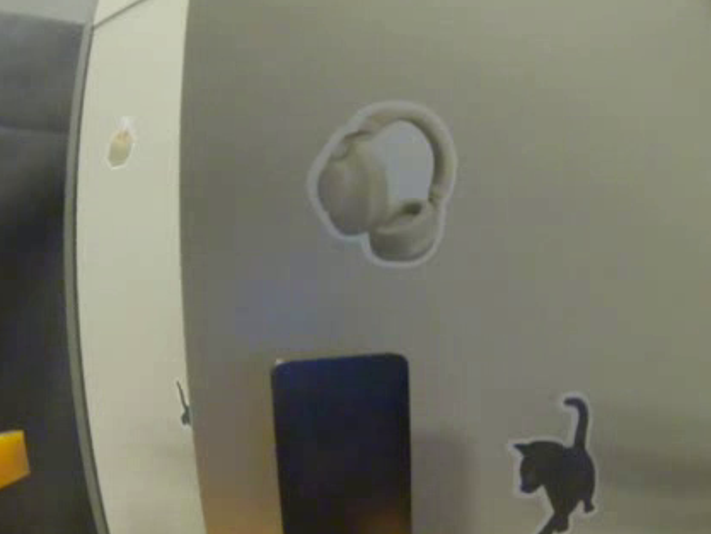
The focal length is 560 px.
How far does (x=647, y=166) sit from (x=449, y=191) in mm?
64

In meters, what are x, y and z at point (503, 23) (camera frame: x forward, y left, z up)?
(0.151, -0.046, 0.088)

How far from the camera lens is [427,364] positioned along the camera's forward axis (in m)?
0.143

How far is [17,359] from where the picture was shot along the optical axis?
0.724 metres

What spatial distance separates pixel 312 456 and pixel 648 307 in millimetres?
108

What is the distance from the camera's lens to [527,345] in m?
0.145

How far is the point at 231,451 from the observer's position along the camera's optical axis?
0.439 ft

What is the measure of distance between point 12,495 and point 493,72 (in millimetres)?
909

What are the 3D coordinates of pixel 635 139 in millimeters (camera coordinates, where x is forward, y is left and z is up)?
(148, -85, 47)

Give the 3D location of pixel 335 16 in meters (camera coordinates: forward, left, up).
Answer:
(0.150, 0.006, 0.087)

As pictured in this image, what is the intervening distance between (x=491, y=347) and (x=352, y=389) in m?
0.051

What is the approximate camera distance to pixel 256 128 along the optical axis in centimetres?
14.6

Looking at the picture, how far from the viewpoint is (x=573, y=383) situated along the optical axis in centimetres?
14.4

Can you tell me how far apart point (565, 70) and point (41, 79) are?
947mm

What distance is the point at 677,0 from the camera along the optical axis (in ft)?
0.498

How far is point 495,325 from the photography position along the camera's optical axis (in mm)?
145

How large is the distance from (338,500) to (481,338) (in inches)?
2.52

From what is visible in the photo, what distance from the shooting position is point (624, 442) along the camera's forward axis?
14.2 centimetres
